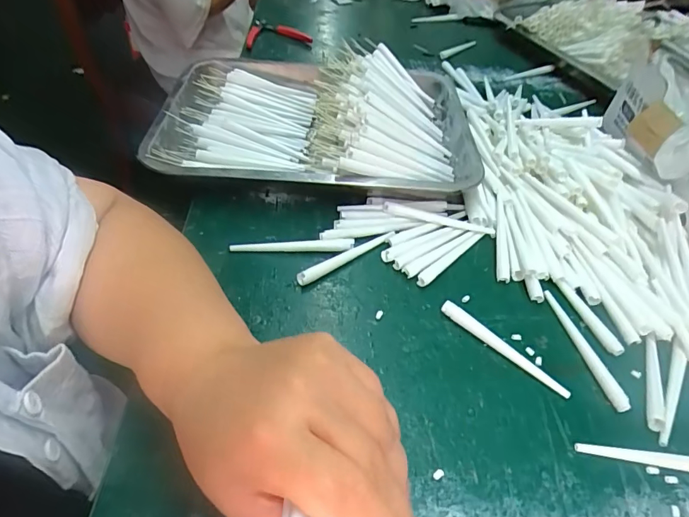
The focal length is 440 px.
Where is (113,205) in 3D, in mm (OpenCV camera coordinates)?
(-171, -40, 325)

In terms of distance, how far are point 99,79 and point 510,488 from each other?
143.6 centimetres

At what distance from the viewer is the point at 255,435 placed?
157 millimetres

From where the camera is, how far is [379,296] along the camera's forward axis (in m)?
0.378

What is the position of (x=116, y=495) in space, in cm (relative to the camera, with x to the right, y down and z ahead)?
(-13.3, 13.8, 25.7)

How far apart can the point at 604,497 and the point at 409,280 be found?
206 millimetres

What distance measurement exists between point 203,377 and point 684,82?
0.549 meters

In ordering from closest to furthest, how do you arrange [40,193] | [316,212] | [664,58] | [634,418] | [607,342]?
[40,193]
[634,418]
[607,342]
[316,212]
[664,58]

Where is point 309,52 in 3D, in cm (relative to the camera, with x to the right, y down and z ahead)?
(-6.0, -35.1, 74.6)

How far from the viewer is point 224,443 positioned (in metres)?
0.170

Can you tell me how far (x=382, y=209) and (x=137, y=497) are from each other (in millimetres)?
308

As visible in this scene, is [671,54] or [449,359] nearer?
[449,359]

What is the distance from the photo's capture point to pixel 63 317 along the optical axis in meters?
0.270

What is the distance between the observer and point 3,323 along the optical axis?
24.2 cm

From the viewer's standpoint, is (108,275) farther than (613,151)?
No

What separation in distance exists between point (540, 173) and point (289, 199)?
274mm

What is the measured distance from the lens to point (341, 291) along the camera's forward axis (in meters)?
0.381

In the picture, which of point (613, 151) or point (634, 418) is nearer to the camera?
point (634, 418)

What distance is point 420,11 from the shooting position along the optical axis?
86.4 centimetres

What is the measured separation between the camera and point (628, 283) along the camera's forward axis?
39.1 cm

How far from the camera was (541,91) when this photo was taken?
69.1cm

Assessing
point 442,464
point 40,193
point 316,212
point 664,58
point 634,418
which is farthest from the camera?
point 664,58
